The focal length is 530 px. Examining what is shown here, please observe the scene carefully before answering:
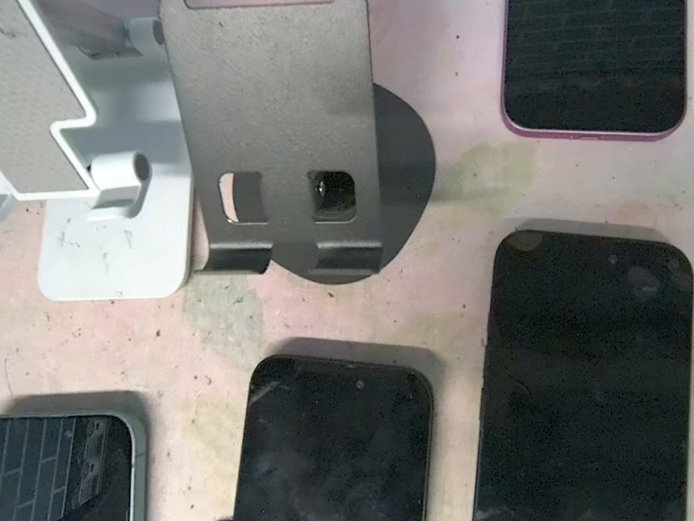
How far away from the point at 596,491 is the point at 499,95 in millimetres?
145

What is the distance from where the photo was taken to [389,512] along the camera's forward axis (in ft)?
0.641

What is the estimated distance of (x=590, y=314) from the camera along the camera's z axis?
18.8 cm

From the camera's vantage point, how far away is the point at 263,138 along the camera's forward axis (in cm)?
16.2

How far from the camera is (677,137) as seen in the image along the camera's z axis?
197 mm

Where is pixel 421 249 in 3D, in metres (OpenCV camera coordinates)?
(0.031, -0.004, 0.213)

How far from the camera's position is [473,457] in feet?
0.653

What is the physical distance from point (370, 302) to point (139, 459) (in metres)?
0.107

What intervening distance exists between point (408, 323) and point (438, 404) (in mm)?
31

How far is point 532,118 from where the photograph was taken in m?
0.205

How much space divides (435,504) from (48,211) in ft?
0.647

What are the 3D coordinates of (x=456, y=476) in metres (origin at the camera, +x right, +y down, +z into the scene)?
(0.042, 0.075, 0.200)

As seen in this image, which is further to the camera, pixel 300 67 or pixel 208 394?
pixel 208 394

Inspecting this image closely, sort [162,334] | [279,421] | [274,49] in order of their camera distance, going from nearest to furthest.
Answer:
[274,49], [279,421], [162,334]

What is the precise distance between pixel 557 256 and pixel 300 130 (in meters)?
0.105

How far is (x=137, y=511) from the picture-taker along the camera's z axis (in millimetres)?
221

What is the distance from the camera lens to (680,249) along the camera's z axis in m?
0.192

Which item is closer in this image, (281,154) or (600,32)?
(281,154)

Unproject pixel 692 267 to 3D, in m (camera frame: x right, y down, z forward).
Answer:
(0.132, 0.002, 0.190)

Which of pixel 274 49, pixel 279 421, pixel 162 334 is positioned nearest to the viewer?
pixel 274 49

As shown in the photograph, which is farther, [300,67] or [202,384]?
[202,384]

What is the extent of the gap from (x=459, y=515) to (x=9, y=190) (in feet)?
0.646

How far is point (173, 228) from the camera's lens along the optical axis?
0.755 feet
